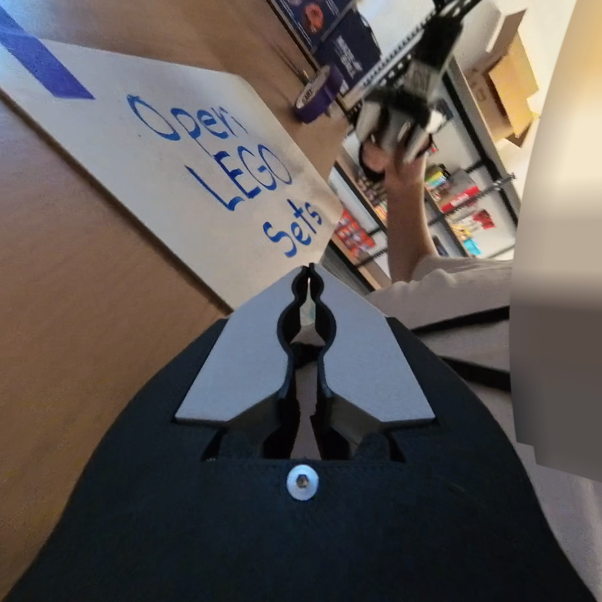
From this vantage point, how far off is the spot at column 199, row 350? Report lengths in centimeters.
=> 8.6 centimeters
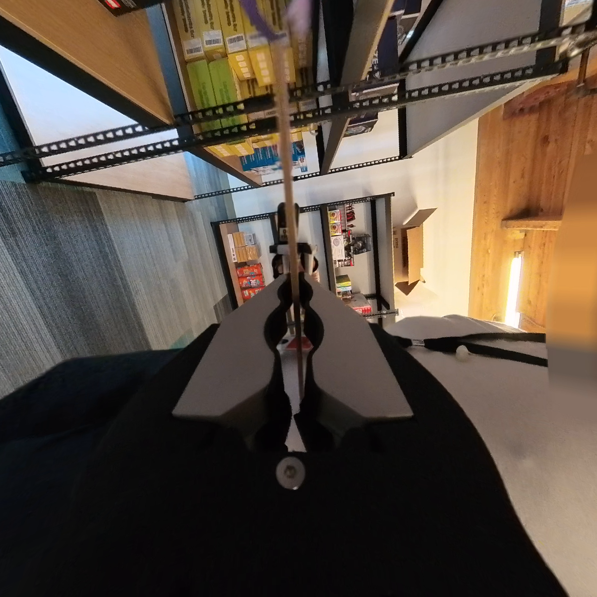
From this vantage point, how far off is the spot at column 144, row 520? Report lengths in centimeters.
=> 4.4 centimeters
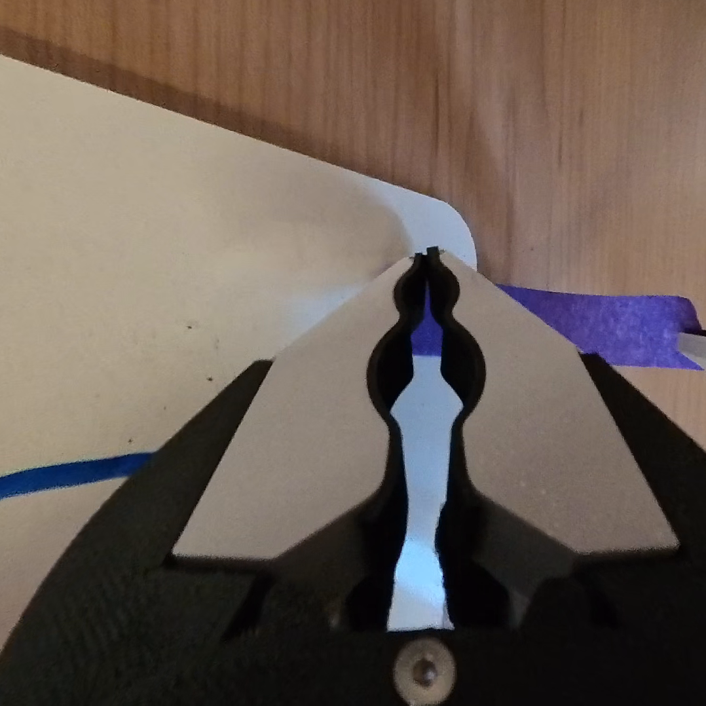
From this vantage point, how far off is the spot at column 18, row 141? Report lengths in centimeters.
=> 9.9 centimeters
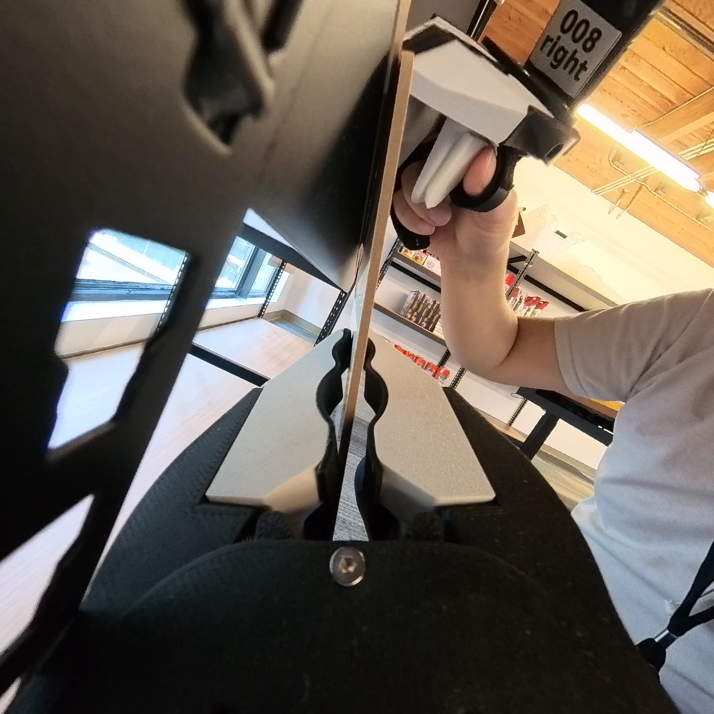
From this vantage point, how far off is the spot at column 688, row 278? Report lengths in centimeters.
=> 359.5 centimeters
